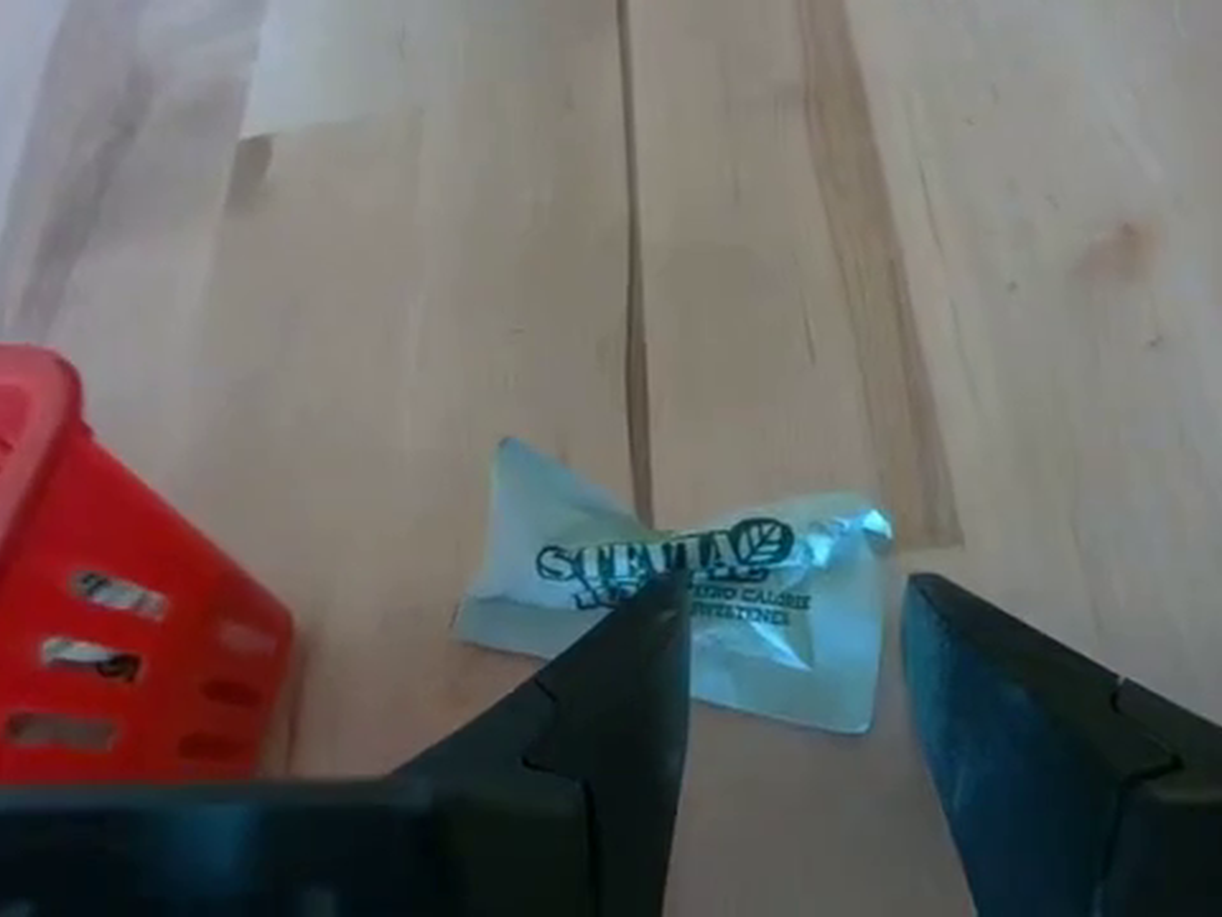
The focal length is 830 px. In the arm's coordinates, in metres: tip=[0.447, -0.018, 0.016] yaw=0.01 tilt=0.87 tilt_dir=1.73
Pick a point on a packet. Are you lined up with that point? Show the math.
Packet: at (777, 630)
Where the gripper would land, going straight down: (801, 610)
Offset right in the picture ≈ -0.003 m
Offset up in the picture ≈ -0.002 m
Picture right, in the arm's axes = (cos(yaw), sin(yaw)) = (cos(0.01), sin(0.01)) = (1.000, 0.010)
Picture up, in the arm's axes = (-sin(yaw), cos(yaw)) = (-0.010, 1.000)
Move = offset right × picture right + offset up × picture up = -0.003 × (1.000, 0.010) + (-0.002) × (-0.010, 1.000) = (-0.003, -0.002) m
Target = tip + move = (0.447, -0.018) + (-0.003, -0.002) = (0.444, -0.020) m
Length of the move = √((-0.003)² + (-0.002)²) = 0.004 m
Lined up (within 0.02 m)? 0.004 < 0.02, so yes
